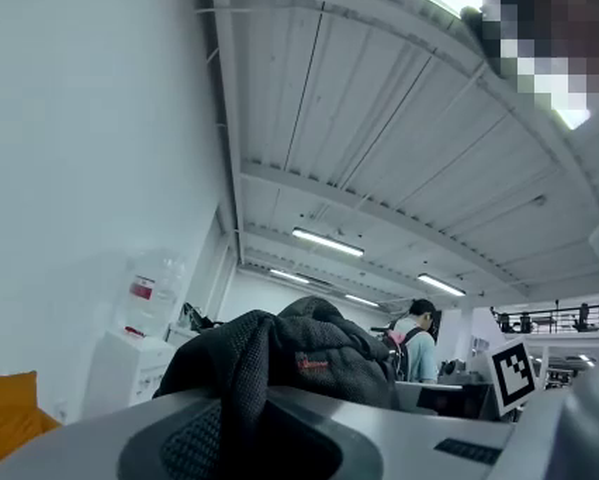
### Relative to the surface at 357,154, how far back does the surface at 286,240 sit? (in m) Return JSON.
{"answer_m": 1.91}

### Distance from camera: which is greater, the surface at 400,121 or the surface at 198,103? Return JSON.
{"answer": "surface at 400,121"}

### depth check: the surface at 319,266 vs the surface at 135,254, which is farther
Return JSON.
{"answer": "surface at 319,266"}

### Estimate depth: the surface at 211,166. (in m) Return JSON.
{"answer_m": 2.02}

